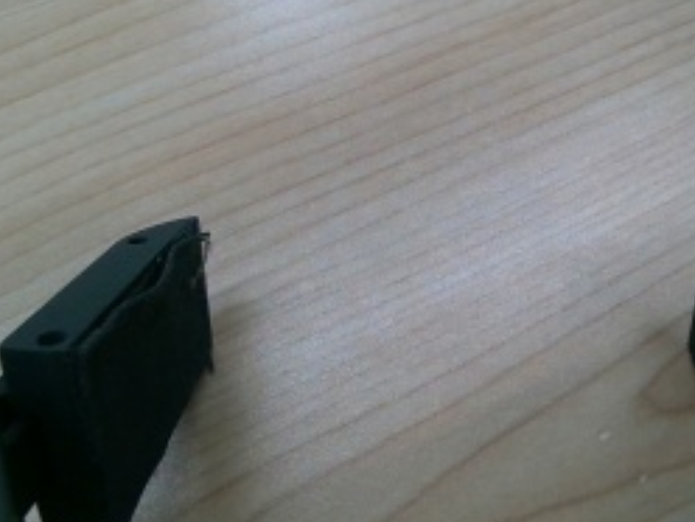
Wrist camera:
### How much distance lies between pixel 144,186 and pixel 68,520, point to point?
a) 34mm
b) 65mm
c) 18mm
b) 65mm

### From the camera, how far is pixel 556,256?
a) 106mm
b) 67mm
a) 106mm

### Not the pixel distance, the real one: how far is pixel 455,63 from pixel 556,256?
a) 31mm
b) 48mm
b) 48mm

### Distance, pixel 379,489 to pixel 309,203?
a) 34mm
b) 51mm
b) 51mm

